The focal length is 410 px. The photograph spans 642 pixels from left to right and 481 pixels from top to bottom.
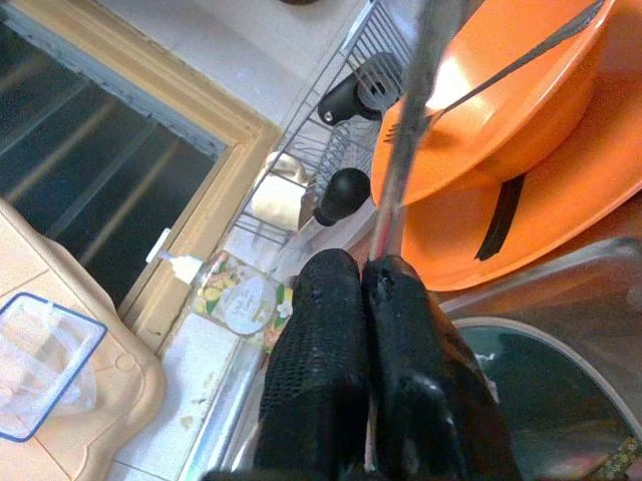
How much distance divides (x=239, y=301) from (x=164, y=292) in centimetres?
16.0

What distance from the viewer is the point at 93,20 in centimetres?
64.5

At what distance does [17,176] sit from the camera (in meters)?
0.58

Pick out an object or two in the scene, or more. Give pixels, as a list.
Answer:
- utensil (401, 171)

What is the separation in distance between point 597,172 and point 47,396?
47.6cm

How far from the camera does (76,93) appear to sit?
668mm

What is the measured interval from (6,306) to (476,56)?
50.7cm

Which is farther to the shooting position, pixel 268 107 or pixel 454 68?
pixel 268 107

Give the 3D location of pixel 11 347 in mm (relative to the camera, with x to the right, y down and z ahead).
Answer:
(-309, 101, 397)

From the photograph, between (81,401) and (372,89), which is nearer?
(81,401)

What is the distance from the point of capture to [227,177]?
0.68 metres

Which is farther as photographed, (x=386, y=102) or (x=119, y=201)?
(x=119, y=201)

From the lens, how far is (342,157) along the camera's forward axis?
0.59 meters

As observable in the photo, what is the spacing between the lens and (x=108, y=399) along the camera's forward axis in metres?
0.43

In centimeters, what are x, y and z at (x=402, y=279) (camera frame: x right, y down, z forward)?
(1.5, 0.6, 7.6)

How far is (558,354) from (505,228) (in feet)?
0.27

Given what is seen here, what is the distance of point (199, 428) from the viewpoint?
18.83 inches

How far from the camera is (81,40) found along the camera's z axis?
25.44 inches
